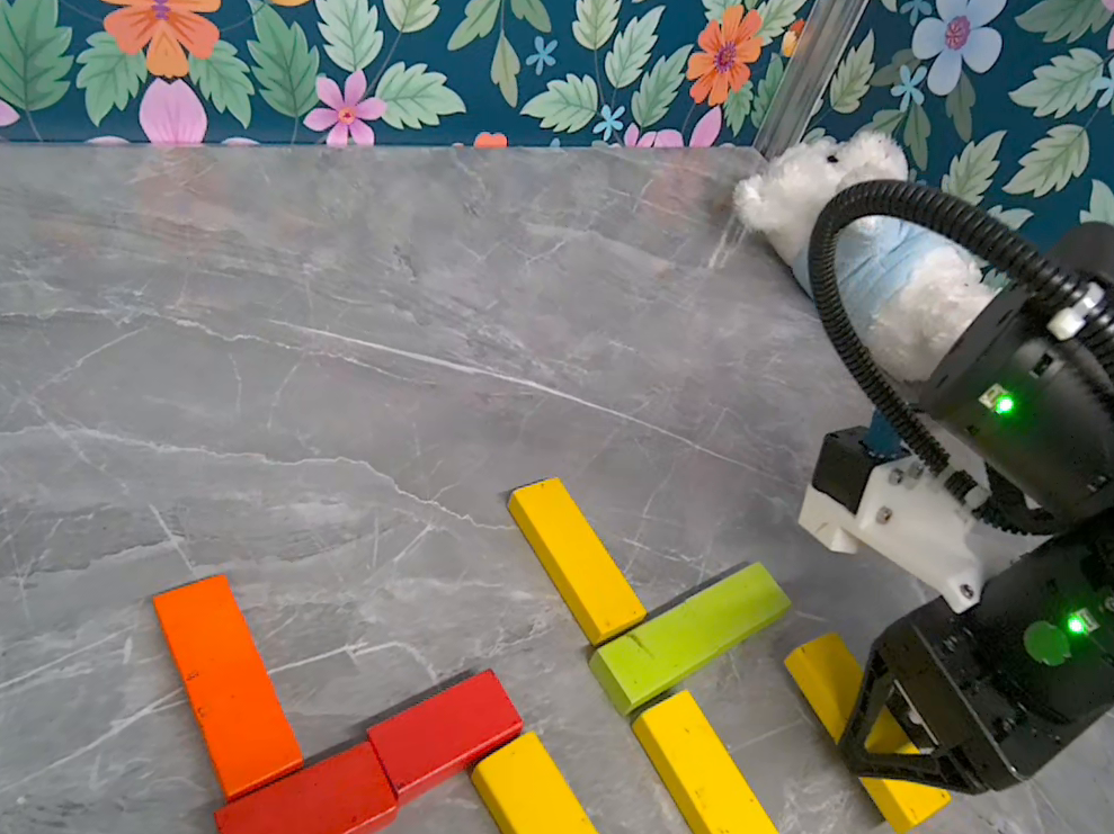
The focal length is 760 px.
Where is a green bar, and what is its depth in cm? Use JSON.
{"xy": [736, 608], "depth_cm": 40.8}
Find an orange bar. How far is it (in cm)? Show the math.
Position in the image: (255, 749)
Edge pixels: (183, 587), (267, 782)
Apparent span = √((267 - 183)² + (782 - 587)²) = 212 px
True span ≈ 8.7 cm
Depth = focal length · true span / apparent span = 760 · 8.7 / 212 = 31.2 cm
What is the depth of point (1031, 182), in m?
0.66
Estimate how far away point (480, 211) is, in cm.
58.1
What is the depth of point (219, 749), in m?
0.29
